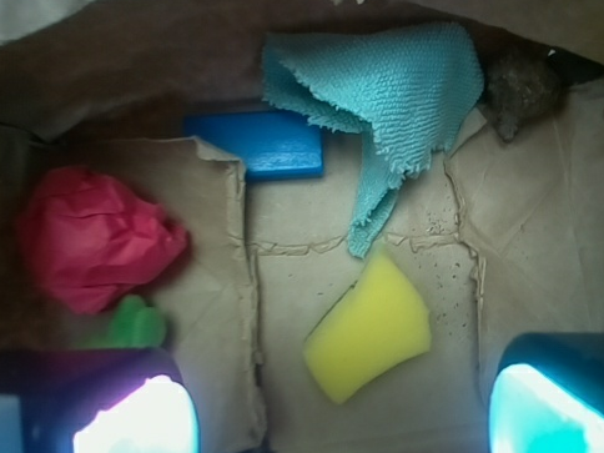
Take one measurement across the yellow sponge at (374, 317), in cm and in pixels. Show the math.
Real size ~ 5.3 cm
Endpoints: (306, 364), (416, 290)
Size in the image = sqrt((416 - 306)**2 + (364 - 290)**2) = 133 px
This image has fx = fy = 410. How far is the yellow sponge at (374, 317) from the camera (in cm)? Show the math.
Depth = focal length * real size / size in the image = 410 * 5.3 / 133 = 16.3 cm
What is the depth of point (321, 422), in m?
0.182
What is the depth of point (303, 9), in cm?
15.2
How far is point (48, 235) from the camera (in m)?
0.150
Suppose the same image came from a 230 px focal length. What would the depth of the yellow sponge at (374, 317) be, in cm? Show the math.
Depth = focal length * real size / size in the image = 230 * 5.3 / 133 = 9.2 cm
